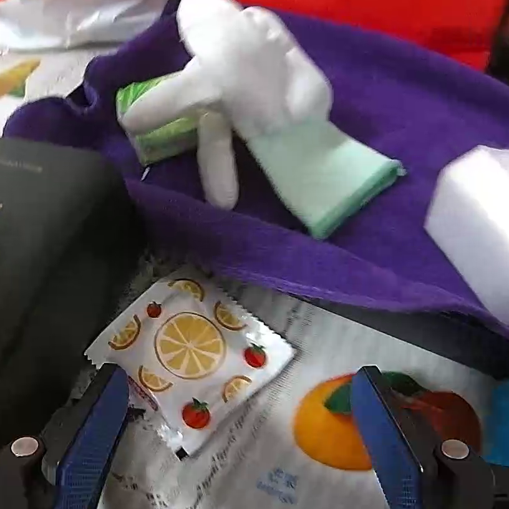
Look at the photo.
Between saying the purple towel seen at <407, 101> is on the photo's right and saying it is on the photo's left, which is the mistake, the second or the first?
a) the first b) the second
b
Would turning the camera right reduce the error in centring the purple towel seen at <407, 101>?
a) yes b) no
a
To shift a digital zoom from framing the fruit-print sachet seen at <195, 354> to framing the white tissue pack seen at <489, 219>, which horizontal direction must the view pan in the image, right or left?
a) left b) right
b
From the camera's viewpoint, on which side of the white tissue pack is the fruit-print sachet seen at <195, 354> located: right or left?
a) right b) left
b
